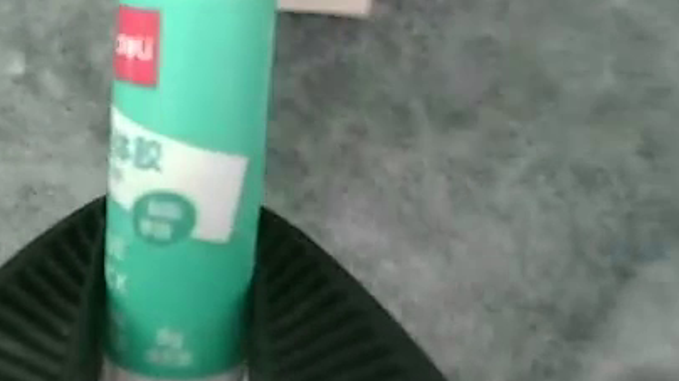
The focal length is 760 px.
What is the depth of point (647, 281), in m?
0.14
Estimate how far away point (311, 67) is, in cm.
14.0
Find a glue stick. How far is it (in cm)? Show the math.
Pixel: (190, 79)
Edge pixels: (111, 120), (266, 129)
Span in pixels = sqrt((266 - 111)^2 + (129 - 120)^2) = 155 px
Physical span ≈ 2.2 cm
Depth = focal length * physical span / span in pixels = 760 * 2.2 / 155 = 10.8 cm
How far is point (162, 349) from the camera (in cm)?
10.7
